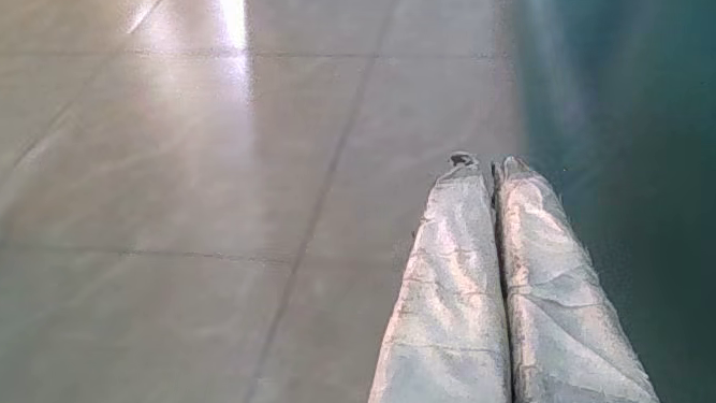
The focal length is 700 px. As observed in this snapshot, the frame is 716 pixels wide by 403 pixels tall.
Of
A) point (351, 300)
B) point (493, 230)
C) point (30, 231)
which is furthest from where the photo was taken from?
point (30, 231)

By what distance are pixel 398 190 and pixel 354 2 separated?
734 mm

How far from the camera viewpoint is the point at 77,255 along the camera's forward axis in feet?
3.854

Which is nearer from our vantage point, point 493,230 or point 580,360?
point 580,360

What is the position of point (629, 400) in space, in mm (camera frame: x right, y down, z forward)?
(32, 23, 78)

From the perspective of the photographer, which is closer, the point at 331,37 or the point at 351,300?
the point at 351,300

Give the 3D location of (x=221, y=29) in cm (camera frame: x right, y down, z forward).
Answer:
(-31.5, -40.7, 171.8)

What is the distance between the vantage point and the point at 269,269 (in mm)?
1098

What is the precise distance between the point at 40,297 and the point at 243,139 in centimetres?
45.4

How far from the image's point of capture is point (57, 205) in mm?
1279

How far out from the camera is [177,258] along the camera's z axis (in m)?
1.141

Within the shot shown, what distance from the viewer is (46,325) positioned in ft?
3.506

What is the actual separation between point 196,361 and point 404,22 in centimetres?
98.4

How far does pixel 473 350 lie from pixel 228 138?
4.326ft

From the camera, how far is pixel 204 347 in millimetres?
997

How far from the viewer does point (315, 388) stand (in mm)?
920

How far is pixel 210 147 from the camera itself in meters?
1.362

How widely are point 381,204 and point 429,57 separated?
48.0cm

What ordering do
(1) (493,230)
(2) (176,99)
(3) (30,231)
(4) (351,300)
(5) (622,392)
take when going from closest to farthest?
(5) (622,392) < (1) (493,230) < (4) (351,300) < (3) (30,231) < (2) (176,99)

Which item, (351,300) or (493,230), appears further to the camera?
(351,300)

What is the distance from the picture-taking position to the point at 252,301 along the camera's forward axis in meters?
1.052

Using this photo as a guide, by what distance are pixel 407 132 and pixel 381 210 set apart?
0.217m

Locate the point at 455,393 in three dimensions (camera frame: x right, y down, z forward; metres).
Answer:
(0.012, 0.023, 0.082)
